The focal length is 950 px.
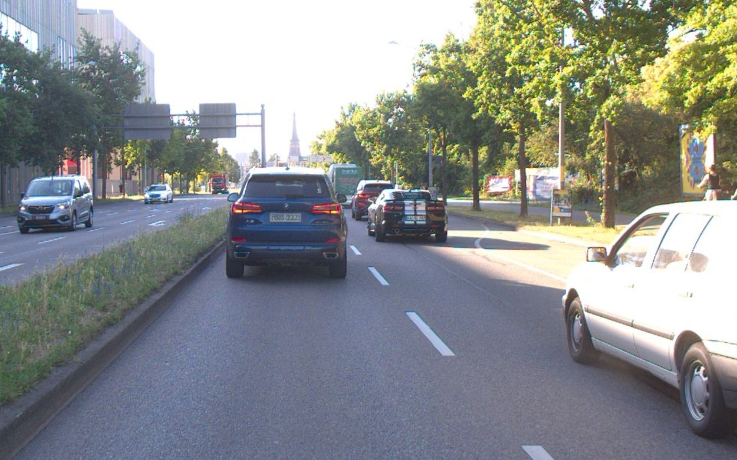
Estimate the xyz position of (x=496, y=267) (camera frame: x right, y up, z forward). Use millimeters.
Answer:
(2346, -660, 17755)

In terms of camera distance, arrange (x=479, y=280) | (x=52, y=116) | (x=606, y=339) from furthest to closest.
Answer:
(x=52, y=116) > (x=479, y=280) > (x=606, y=339)

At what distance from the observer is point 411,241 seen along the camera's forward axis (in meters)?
25.2

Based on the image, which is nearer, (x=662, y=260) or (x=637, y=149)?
(x=662, y=260)

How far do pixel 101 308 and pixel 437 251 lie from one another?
41.3 feet

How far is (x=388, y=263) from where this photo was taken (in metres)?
18.5

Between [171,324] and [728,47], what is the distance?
14.6 meters

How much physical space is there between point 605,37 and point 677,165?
20.0m

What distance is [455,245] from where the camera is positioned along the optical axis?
23.8 m

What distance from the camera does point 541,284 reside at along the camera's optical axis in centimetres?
1498

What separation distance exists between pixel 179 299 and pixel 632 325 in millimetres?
6910

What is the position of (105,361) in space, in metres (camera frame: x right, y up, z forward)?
(-2.16, -1.03, 7.76)

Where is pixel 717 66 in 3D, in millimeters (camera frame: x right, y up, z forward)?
(7920, 3554, 21912)

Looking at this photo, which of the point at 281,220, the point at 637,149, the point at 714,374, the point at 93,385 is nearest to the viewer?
the point at 714,374

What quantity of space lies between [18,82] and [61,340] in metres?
51.2

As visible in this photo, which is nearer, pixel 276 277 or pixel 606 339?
pixel 606 339

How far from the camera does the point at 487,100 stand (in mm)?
36348

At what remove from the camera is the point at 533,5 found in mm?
28327

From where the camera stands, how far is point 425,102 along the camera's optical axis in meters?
47.9

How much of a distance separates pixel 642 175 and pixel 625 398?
40.9 metres

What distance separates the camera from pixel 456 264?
730 inches

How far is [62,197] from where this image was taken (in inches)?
1229

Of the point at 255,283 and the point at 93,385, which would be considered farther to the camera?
the point at 255,283
